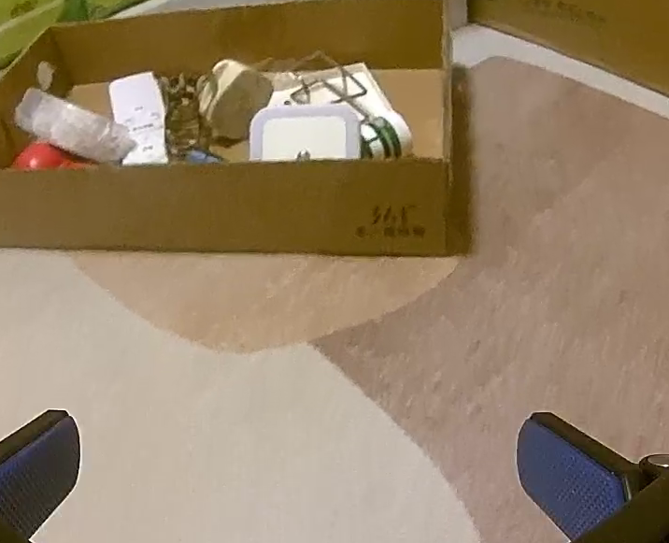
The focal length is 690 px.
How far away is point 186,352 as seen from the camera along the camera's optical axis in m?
0.35

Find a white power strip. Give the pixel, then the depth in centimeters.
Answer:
(138, 120), 48.2 centimeters

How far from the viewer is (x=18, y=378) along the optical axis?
0.35 m

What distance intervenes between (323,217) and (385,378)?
0.09m

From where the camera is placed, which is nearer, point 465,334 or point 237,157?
point 465,334

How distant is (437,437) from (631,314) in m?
0.12

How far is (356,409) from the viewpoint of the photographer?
0.32 metres

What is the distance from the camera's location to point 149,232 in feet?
1.30

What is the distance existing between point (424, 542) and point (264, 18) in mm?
398

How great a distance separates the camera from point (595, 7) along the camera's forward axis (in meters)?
0.48

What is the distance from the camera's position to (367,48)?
0.52 m

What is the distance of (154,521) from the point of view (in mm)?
284

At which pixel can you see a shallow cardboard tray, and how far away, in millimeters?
(199, 213), 378 millimeters

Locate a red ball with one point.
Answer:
(42, 159)

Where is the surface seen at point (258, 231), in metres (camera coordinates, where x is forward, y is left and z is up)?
(0.382, 0.042, 0.022)

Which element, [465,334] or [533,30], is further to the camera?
[533,30]

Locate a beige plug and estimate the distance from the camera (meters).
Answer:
[236, 96], 0.458 meters

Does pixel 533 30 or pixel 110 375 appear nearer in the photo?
pixel 110 375

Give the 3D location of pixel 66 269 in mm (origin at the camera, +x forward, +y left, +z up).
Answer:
(404, 162, 1)

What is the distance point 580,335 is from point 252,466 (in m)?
0.17

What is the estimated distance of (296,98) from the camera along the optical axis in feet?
1.66
